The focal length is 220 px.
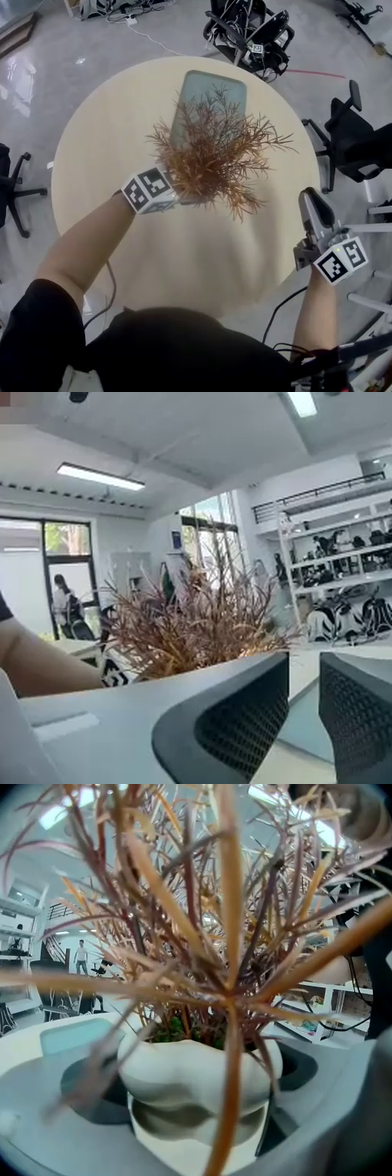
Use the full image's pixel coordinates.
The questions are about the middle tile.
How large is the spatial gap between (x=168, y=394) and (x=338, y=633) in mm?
3209

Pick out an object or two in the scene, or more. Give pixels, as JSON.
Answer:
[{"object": "flower", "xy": [193, 623]}]

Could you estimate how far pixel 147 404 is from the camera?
6.373 feet

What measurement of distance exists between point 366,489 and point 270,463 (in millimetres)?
1718

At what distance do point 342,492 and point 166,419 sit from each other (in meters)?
2.426

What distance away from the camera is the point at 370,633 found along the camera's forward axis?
1.952 meters

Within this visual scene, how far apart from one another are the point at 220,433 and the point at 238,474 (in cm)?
121.4

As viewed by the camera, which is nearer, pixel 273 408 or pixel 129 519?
pixel 273 408

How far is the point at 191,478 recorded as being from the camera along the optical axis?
3623mm

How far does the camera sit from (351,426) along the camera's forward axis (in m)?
2.069

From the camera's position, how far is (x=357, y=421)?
76.64 inches

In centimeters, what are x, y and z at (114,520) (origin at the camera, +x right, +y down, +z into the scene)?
(-170.3, -128.9, 470.9)

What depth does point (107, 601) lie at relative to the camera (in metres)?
4.428

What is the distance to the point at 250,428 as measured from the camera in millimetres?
2362

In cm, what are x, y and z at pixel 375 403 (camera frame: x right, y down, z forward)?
(195.9, -231.9, 148.0)

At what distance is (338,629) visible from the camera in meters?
2.248

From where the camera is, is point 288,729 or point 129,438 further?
point 129,438

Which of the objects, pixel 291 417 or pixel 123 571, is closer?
pixel 291 417
